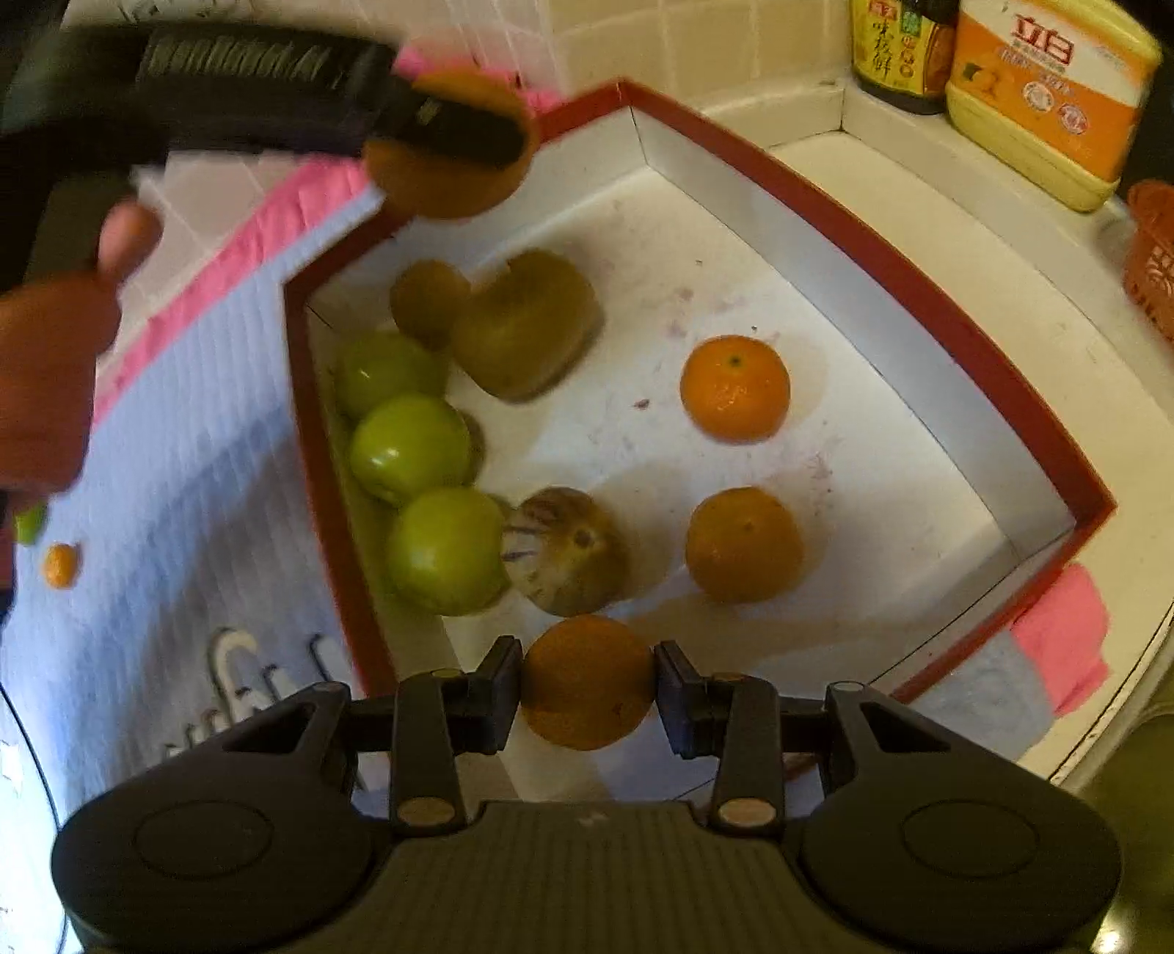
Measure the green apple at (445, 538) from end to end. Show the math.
Physical span: about 4.7 cm
Edges: (442, 488), (450, 615)
Span in the image = sqrt((450 - 442)^2 + (615 - 488)^2) = 127 px
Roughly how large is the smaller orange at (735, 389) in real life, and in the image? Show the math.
Physical span: about 4.1 cm
Edges: (735, 335), (735, 442)
Span in the image = 442 - 335 = 107 px
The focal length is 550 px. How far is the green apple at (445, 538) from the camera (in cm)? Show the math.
Distance from the camera = focal length * physical span / span in the image = 550 * 4.7 / 127 = 20.4 cm
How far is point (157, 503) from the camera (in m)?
0.294
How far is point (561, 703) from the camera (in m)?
0.124
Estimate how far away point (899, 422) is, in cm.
19.6
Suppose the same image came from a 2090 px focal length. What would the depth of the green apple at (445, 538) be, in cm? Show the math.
Distance from the camera = focal length * physical span / span in the image = 2090 * 4.7 / 127 = 77.3 cm
